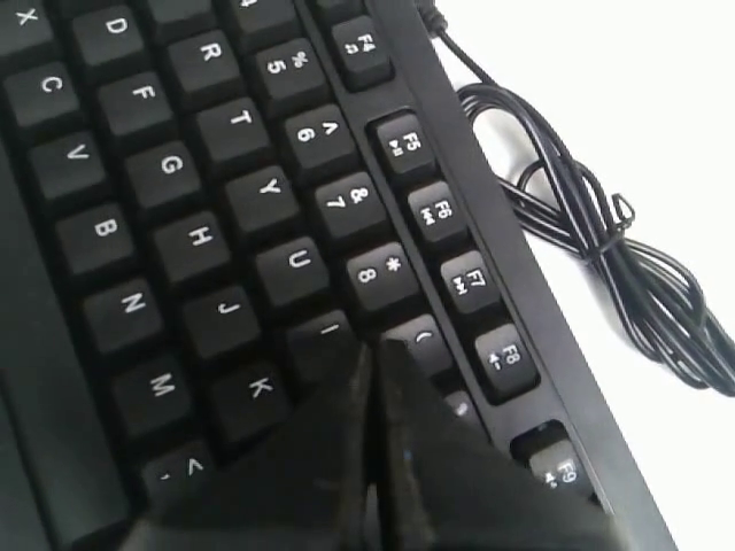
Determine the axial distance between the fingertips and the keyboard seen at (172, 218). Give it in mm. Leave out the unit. 28
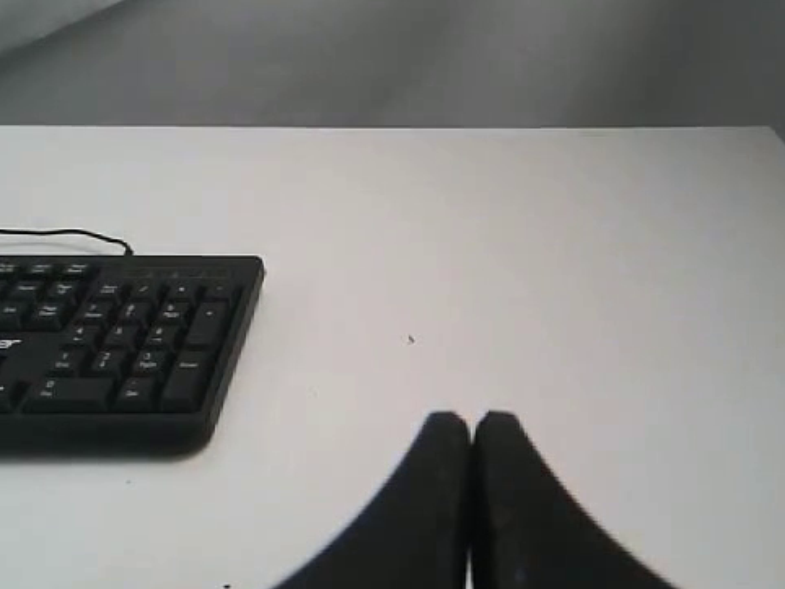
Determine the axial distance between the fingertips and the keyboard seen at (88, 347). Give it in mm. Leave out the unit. 255
